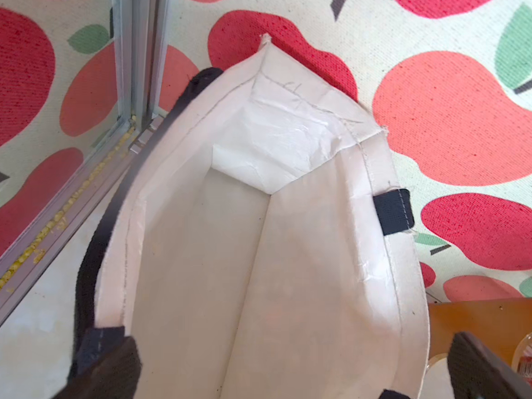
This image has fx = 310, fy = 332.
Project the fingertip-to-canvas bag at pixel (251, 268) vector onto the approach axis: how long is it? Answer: ~279 millimetres
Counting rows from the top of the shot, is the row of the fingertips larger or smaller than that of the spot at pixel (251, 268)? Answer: larger
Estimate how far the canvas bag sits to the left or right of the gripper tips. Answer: 56 millimetres left
